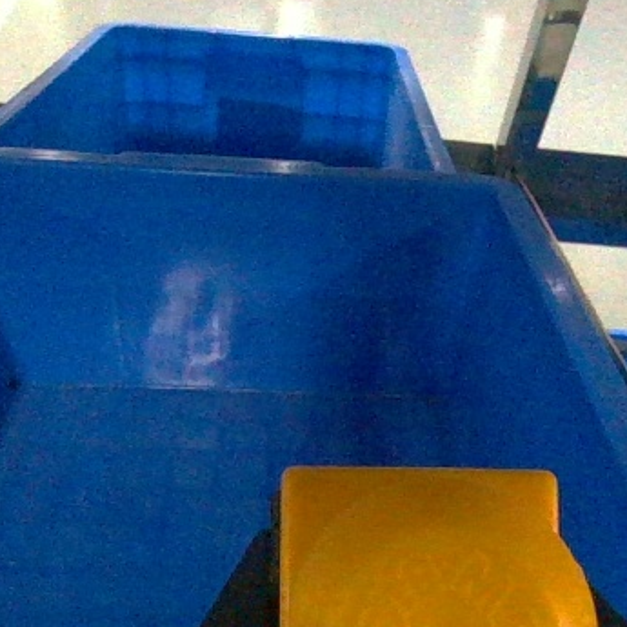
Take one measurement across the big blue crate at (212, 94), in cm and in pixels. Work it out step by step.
Real size ~ 33.5 cm
Edges: (31, 85), (426, 105)
Size in the image = sqrt((426 - 31)**2 + (105 - 85)**2) = 396 px
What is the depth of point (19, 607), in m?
0.388
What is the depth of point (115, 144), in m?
0.778
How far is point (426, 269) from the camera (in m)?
0.470
